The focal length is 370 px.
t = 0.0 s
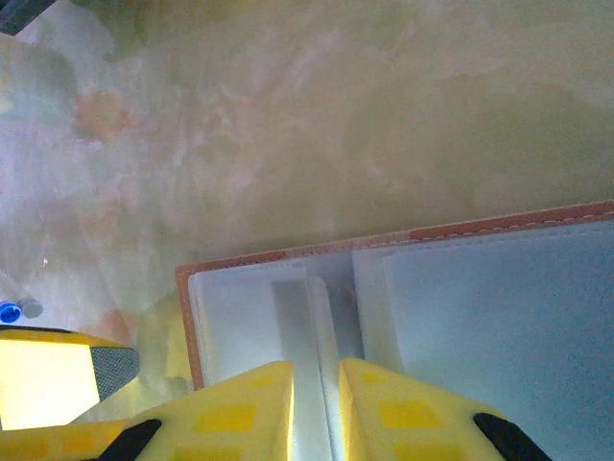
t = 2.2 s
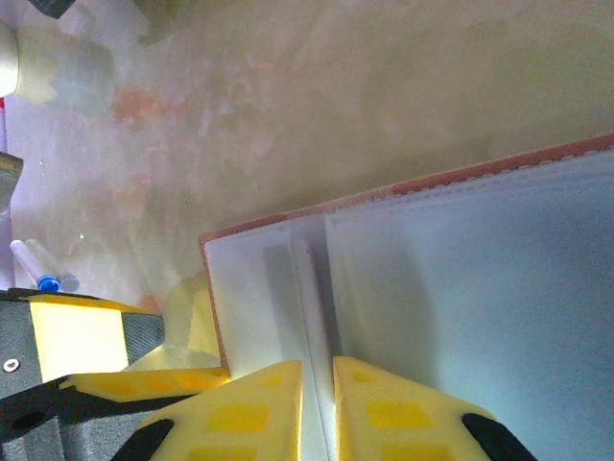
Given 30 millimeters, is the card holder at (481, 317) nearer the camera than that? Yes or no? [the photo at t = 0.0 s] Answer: no
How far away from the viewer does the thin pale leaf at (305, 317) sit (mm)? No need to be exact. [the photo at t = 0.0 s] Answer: It's about 102 millimeters away.
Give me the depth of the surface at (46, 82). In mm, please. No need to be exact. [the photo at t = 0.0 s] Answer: 244 millimeters or so.
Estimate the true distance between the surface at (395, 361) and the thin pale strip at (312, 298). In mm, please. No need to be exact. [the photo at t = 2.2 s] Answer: It comes to 29 millimeters.
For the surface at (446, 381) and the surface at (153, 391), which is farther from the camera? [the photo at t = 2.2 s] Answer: The more distant is the surface at (153, 391).
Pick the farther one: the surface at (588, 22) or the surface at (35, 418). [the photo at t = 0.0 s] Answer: the surface at (35, 418)
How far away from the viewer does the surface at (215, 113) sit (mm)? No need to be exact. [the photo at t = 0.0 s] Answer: The depth is 138 millimeters.
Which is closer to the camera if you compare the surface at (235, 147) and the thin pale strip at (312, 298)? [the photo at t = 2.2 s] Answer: The thin pale strip at (312, 298) is closer to the camera.
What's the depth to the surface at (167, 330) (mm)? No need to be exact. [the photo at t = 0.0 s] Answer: The depth is 170 millimeters.
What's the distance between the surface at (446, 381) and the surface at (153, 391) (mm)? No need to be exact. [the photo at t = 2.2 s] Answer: ~82 millimeters
